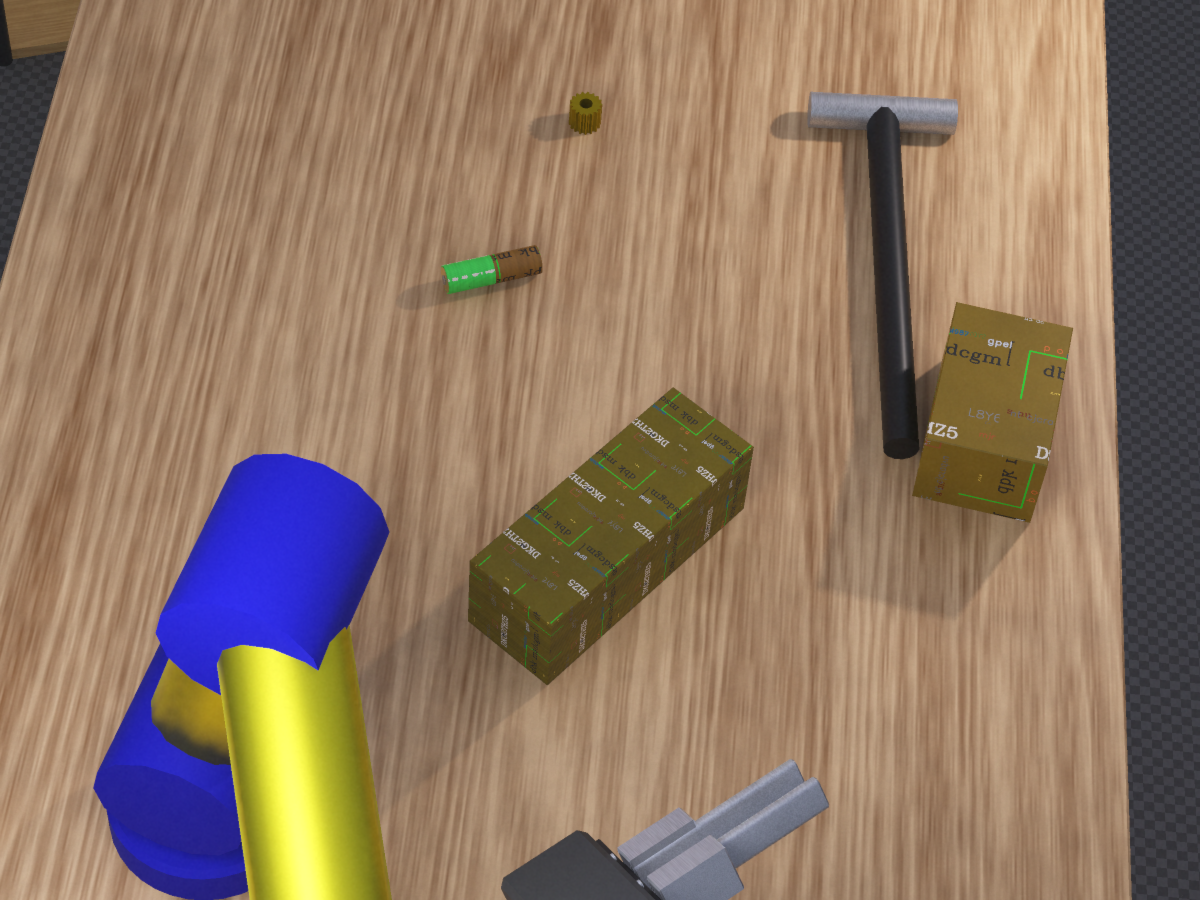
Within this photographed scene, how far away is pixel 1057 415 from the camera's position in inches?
76.69

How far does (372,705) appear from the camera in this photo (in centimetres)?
177.8

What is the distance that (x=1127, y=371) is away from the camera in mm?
3186

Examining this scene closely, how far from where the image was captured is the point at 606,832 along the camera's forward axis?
1732 millimetres

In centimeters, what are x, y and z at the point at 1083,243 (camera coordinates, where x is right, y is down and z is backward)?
(35.5, -15.2, -204.5)

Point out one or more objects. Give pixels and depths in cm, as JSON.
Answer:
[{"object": "gear", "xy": [585, 113], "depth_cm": 206.7}, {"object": "box", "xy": [993, 412], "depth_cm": 186.2}]

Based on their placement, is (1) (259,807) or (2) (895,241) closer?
(1) (259,807)

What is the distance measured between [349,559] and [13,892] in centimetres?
37.5

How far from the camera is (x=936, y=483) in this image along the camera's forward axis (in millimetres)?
1881

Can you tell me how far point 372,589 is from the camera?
72.06 inches

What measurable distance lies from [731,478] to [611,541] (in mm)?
104

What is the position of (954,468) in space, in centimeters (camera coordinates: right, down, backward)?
(23.7, 1.2, -186.4)

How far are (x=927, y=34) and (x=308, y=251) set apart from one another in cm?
52.5

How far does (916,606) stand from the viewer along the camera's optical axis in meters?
1.84

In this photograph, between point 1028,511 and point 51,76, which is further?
point 51,76

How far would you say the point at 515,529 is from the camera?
5.831ft

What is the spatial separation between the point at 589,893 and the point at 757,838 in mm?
94

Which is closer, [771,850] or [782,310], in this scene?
[771,850]
